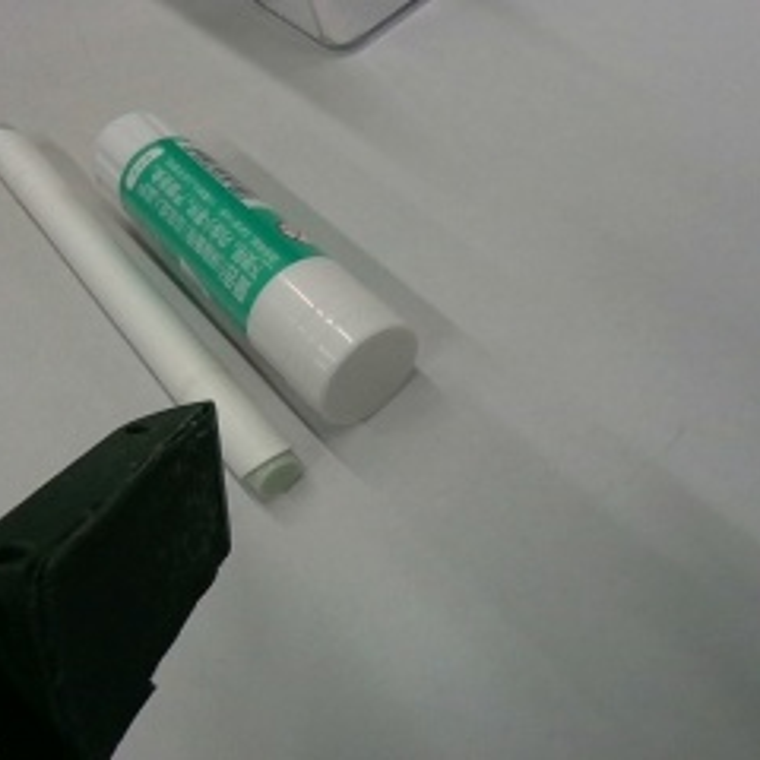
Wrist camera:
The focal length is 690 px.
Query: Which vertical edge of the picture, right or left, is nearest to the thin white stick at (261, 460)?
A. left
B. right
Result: A
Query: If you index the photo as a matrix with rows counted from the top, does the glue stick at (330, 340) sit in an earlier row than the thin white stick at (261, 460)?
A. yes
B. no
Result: A
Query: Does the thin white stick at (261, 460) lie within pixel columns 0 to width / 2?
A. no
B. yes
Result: B
